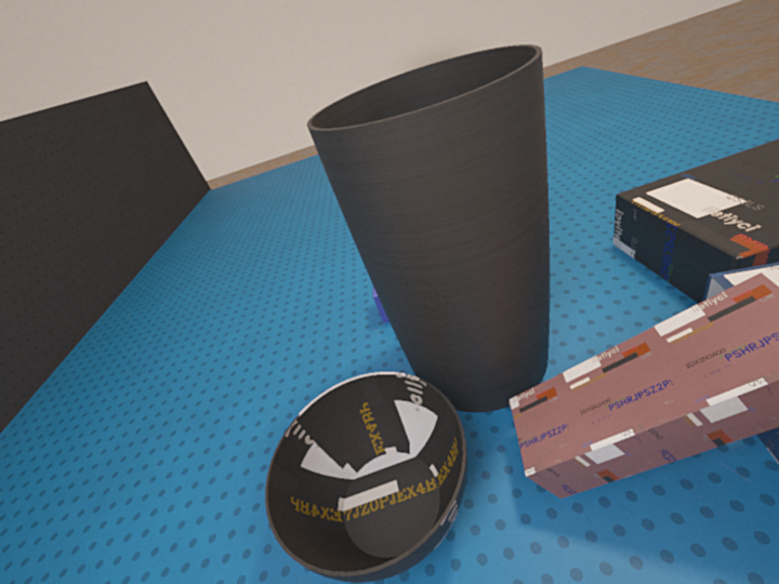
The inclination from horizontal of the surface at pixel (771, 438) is 90°.
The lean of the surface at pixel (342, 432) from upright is 26°.
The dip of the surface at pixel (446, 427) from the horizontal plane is 70°.
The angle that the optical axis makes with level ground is 35°.
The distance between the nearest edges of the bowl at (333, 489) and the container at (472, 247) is 0.6 in.
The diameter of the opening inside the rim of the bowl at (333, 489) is 4.3 in.
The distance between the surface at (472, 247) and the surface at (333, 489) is 7.1 in.
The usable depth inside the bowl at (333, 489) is 2.2 in.
